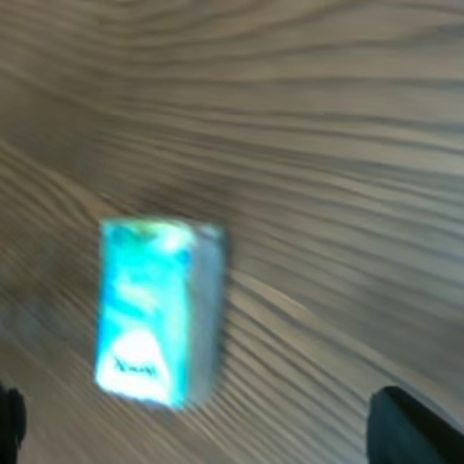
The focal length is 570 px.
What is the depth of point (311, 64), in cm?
23.1
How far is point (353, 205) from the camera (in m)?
0.215
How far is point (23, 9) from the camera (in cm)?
35.0
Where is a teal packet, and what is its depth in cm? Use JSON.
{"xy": [163, 253], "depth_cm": 22.9}
